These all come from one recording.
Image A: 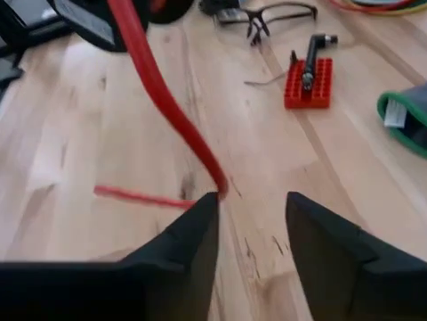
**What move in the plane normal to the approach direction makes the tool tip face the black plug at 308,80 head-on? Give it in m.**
About 0.071 m to the right and 0.027 m up.

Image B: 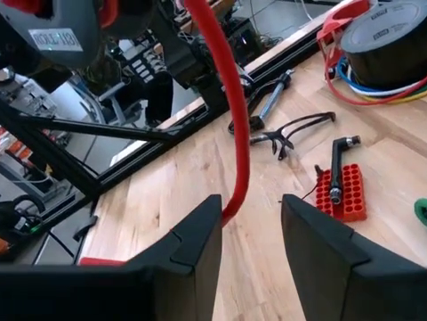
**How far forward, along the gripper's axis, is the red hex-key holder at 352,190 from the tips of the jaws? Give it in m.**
Approx. 0.162 m.

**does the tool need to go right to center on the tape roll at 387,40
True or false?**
true

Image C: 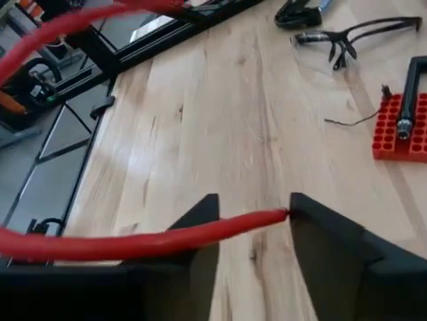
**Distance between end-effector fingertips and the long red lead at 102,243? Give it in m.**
About 0.057 m from the long red lead at 102,243.

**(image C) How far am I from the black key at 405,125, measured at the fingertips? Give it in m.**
My estimate: 0.188 m.

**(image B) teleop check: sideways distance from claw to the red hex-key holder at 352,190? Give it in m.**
Something like 0.116 m to the right.

